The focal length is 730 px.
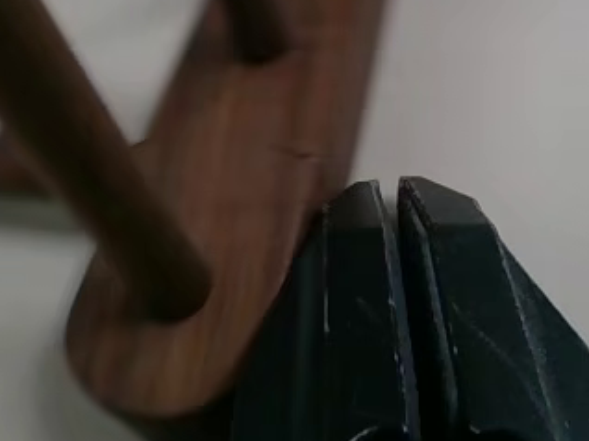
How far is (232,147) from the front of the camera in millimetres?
96

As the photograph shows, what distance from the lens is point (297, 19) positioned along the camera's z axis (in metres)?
0.11

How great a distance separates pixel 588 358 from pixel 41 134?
52mm

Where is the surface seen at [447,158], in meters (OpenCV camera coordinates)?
(0.022, -0.009, 0.105)

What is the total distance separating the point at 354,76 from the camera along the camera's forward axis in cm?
10.6

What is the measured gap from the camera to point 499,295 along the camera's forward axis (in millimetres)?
70

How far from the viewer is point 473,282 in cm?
7.1

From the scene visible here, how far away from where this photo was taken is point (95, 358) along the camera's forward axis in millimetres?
84

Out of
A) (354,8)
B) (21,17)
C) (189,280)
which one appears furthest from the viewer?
(354,8)

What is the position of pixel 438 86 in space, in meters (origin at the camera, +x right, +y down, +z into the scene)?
(0.022, -0.021, 0.112)

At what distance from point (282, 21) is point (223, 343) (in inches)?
1.83

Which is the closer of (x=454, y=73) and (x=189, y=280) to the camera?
(x=189, y=280)

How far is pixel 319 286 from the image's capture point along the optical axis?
0.247 ft

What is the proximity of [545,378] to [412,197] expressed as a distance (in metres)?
0.03

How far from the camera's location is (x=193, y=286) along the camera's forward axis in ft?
0.27

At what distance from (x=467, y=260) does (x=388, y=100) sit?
0.04 m

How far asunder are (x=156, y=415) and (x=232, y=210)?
2.5 cm

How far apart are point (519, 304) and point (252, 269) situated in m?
0.03

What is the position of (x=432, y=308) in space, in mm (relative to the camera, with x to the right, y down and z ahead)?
(13, 8, 70)

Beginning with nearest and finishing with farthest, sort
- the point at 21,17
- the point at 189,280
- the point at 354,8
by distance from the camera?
1. the point at 21,17
2. the point at 189,280
3. the point at 354,8

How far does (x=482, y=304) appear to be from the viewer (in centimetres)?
6.9

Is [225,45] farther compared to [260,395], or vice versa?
[225,45]

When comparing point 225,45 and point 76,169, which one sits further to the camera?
point 225,45
